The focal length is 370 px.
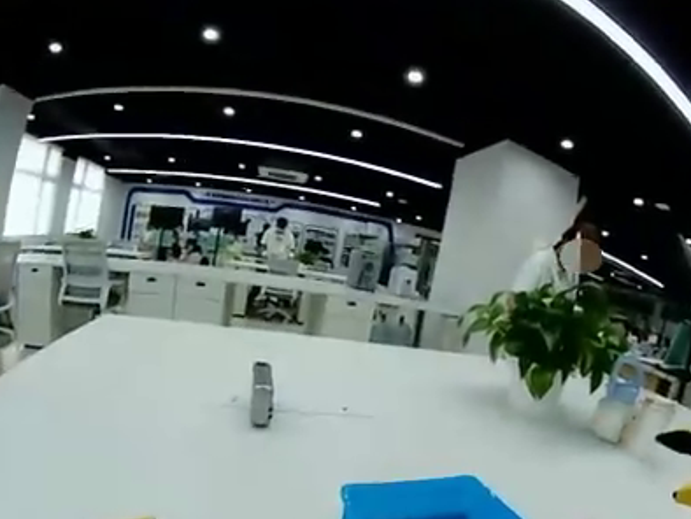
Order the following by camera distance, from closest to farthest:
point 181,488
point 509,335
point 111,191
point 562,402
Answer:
point 181,488
point 509,335
point 562,402
point 111,191

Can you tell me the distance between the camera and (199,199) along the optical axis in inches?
229.62

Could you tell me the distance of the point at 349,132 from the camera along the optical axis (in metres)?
4.688

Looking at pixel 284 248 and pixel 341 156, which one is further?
pixel 284 248

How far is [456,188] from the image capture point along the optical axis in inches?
151.15

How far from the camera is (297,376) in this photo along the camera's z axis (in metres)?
0.766

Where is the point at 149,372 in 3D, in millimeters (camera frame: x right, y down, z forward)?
(-385, 197, 624)

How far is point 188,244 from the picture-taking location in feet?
18.993

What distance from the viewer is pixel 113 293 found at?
100.71 inches

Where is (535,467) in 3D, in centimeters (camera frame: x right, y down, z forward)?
(31.0, 32.3, 47.0)

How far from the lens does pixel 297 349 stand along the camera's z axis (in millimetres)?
984

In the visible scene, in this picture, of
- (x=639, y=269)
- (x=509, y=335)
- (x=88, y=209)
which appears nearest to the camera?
(x=509, y=335)

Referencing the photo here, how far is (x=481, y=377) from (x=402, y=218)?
16.158 ft

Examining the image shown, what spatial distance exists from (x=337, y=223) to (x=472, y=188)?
2.784 m

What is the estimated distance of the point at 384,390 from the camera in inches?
30.03

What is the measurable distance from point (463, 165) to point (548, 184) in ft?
3.251

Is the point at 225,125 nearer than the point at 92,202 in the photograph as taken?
Yes

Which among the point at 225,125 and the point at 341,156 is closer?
the point at 225,125

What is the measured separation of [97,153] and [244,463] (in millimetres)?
6886

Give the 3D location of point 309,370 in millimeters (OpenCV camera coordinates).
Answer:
(-84, 251, 812)

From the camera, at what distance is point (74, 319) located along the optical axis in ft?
7.626

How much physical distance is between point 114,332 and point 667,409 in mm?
1317

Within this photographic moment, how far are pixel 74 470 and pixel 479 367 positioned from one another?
1.139 m
